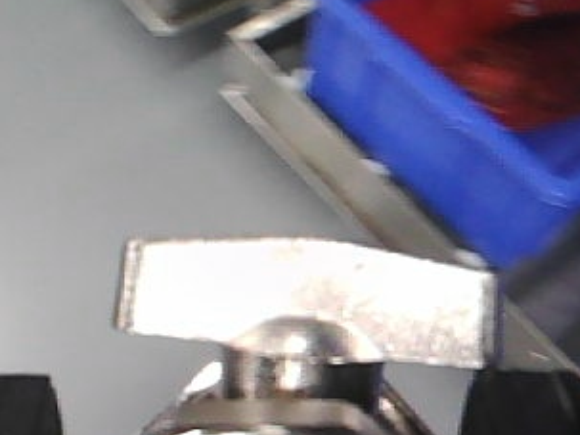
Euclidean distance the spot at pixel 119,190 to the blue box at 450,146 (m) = 0.51
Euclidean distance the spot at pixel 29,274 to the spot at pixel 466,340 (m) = 1.15
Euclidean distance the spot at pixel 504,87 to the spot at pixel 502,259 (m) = 0.24
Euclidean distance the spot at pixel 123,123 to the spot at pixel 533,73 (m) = 0.60
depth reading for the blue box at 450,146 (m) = 1.09
